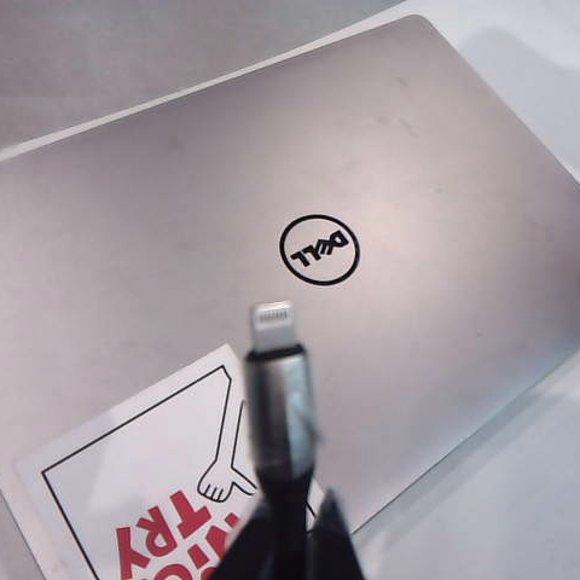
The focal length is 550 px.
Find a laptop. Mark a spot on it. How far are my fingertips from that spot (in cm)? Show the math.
Where the fingertips would meet: pixel (298, 511), depth ~ 9.5 cm
Laptop: pixel (354, 180), depth ~ 29.5 cm
Ahead = object depth - fingertip depth = 29.5 - 9.5 = 20.0 cm
Right of the fingertips ~ 1.1 cm
Down from the fingertips ~ -9.8 cm
Distance = sqrt(ahead**2 + right**2 + down**2) = sqrt(20.0**2 + 1.1**2 + (-9.8)**2) = 22.3 cm
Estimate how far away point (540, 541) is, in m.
0.252
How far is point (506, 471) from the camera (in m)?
0.263
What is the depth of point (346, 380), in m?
0.247
